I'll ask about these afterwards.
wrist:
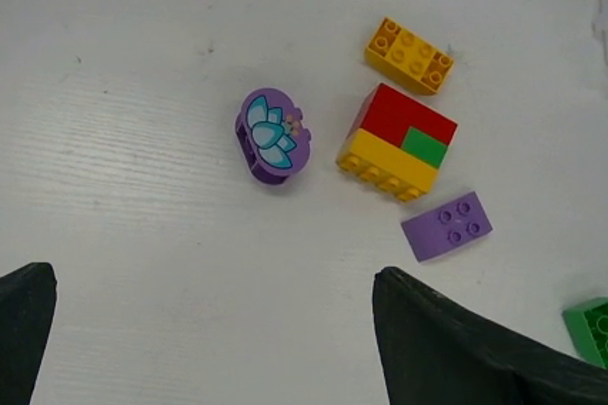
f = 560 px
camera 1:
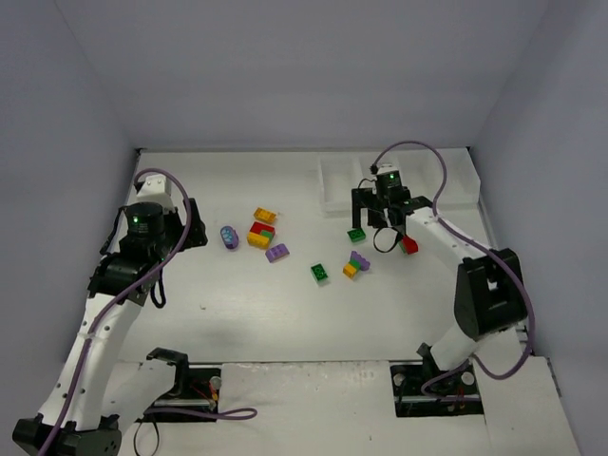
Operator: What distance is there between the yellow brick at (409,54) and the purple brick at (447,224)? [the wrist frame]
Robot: about 5.0 in
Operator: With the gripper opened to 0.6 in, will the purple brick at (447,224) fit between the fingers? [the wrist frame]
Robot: nope
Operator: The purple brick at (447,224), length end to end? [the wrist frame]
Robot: about 2.3 in
